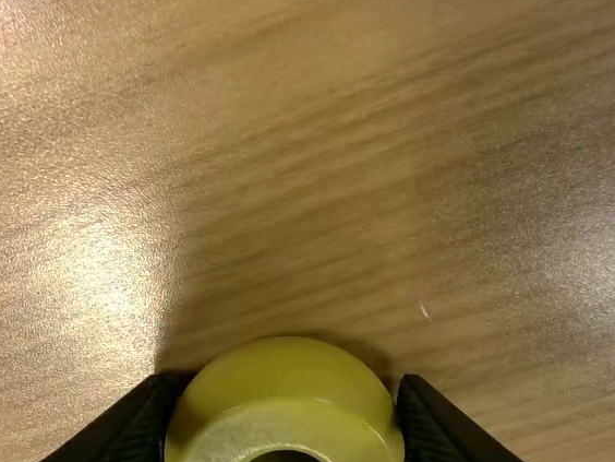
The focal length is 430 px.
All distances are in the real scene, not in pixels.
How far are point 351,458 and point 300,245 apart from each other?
4.2 centimetres

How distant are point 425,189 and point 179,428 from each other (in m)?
0.068

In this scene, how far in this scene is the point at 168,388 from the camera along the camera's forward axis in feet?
0.282

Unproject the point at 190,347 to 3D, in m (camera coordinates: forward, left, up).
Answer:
(0.093, 0.026, -0.026)

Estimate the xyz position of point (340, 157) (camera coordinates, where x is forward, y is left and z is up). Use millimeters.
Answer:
(84, -6, 14)

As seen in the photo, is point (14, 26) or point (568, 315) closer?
point (14, 26)

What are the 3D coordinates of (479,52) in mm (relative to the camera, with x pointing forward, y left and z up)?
(81, -32, 33)

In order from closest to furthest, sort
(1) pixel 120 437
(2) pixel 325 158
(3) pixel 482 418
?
(1) pixel 120 437
(2) pixel 325 158
(3) pixel 482 418

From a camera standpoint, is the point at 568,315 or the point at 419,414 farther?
the point at 568,315

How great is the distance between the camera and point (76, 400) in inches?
3.76

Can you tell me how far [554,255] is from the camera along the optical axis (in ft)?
0.309

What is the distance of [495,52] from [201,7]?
55 mm

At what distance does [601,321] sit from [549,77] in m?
0.057

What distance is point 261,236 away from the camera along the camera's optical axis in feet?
0.287

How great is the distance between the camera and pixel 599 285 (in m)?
0.097

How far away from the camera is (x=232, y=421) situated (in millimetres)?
76

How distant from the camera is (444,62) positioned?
8.1cm

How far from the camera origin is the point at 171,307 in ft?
0.297

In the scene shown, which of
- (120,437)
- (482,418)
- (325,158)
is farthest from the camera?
(482,418)

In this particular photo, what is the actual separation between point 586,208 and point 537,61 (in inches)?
1.28

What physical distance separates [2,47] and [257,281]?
0.212ft

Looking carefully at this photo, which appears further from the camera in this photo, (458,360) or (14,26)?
(458,360)

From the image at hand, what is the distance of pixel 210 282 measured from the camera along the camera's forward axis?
8.9 centimetres
